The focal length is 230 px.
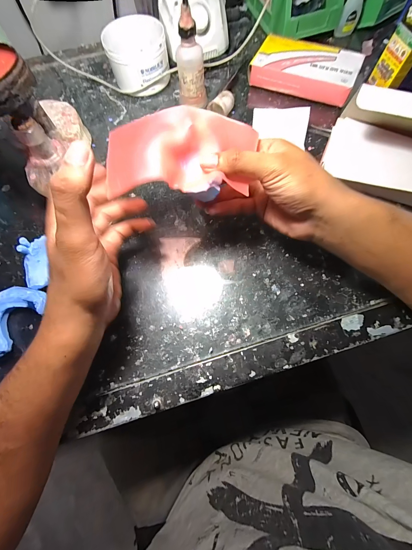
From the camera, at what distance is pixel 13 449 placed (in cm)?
16.7

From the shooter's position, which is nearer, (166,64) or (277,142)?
(277,142)

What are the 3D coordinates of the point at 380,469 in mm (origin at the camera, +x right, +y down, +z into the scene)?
(172, 192, 231)

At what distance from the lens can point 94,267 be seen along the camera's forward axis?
16.3 centimetres

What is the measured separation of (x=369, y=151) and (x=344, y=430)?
433 mm

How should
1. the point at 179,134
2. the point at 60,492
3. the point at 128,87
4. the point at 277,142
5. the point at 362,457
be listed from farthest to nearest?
the point at 60,492 > the point at 128,87 > the point at 362,457 > the point at 277,142 > the point at 179,134

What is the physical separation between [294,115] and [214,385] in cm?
36.1

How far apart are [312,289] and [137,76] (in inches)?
15.59

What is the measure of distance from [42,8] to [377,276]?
64.6 centimetres

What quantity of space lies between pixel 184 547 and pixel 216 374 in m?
0.204

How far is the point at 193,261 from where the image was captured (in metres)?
0.284

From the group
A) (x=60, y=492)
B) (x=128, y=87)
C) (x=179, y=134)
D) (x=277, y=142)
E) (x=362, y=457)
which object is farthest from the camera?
(x=60, y=492)

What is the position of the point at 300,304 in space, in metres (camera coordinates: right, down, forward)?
(0.106, 0.032, 0.261)

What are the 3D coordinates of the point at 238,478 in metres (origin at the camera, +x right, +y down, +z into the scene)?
(0.040, 0.250, 0.289)

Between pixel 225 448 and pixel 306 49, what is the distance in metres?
0.619

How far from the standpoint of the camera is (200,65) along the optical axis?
31.7 cm

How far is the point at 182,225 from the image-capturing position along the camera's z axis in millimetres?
301

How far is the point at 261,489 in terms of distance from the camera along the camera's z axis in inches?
10.20

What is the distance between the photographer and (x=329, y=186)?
0.647 ft

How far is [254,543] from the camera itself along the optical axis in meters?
0.200

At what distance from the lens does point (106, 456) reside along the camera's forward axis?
0.448 meters

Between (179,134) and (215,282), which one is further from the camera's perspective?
(215,282)

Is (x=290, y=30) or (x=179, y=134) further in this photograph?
(x=290, y=30)
